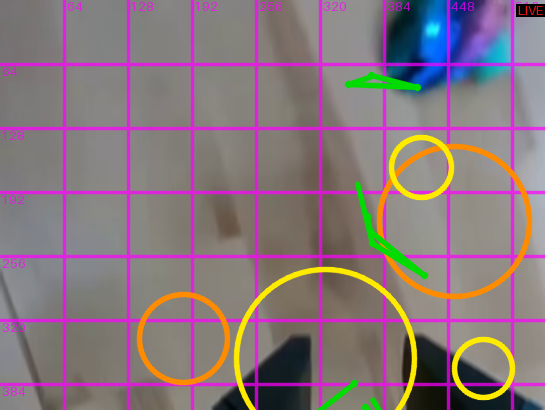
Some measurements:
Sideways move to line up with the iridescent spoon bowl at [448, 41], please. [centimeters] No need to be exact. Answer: right by 4 cm
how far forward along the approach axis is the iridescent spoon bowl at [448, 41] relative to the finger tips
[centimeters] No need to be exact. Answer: 14 cm
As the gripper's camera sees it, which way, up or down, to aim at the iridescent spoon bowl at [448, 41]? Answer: up
